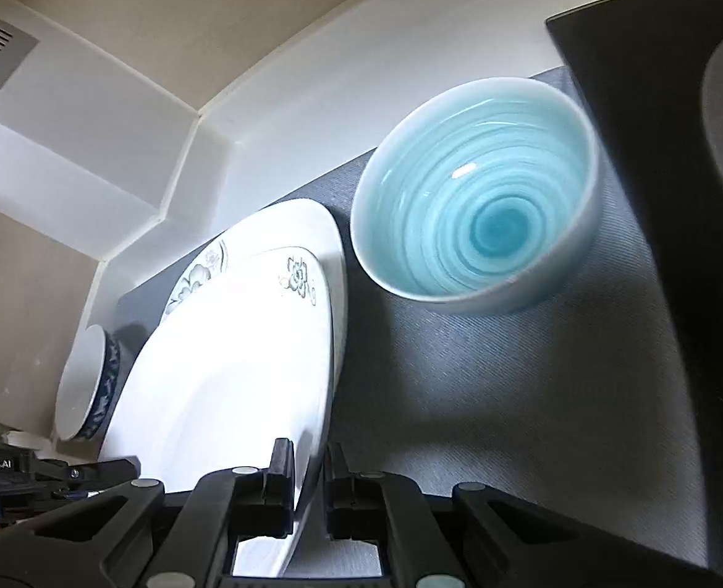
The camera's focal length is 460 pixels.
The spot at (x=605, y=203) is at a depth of 0.185 meters.
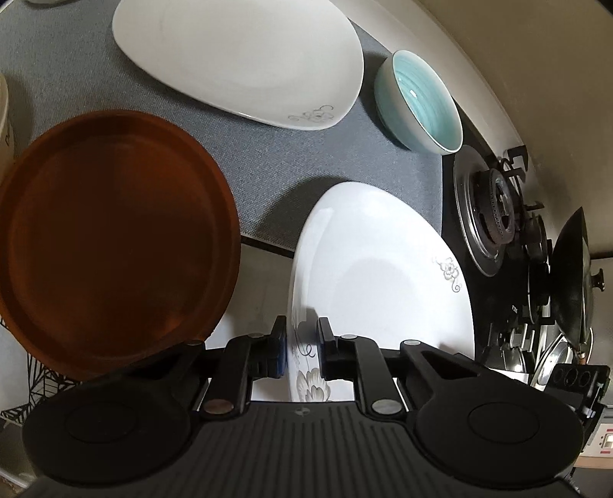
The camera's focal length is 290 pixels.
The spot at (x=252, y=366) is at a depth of 0.095 meters.
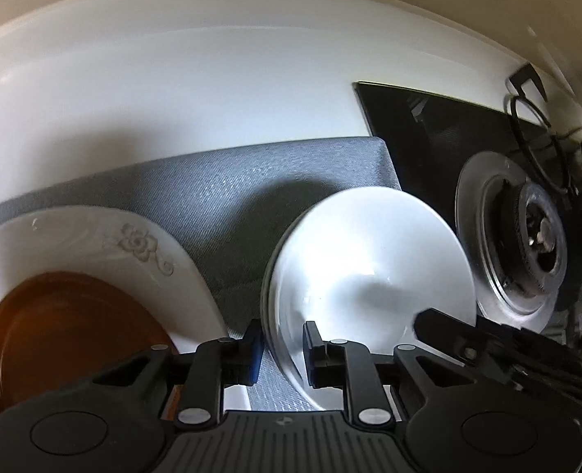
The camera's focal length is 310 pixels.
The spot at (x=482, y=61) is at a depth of 0.318 meters.
